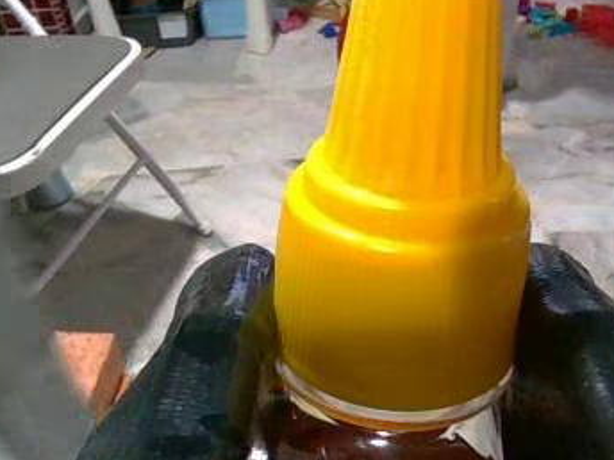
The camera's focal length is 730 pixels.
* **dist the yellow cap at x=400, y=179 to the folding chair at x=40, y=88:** 39.5 inches.
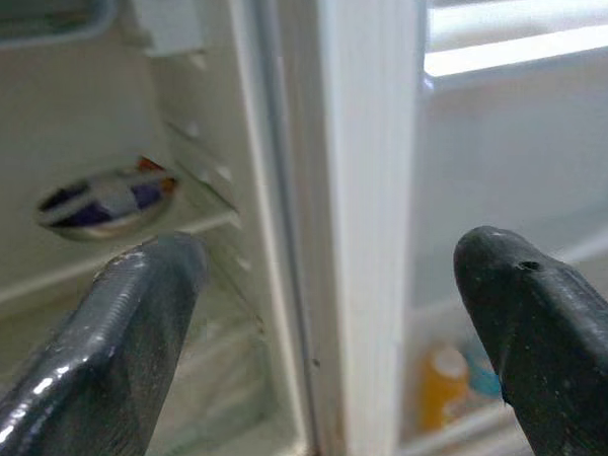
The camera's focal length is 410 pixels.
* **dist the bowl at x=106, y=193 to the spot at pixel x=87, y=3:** 7.7 inches.
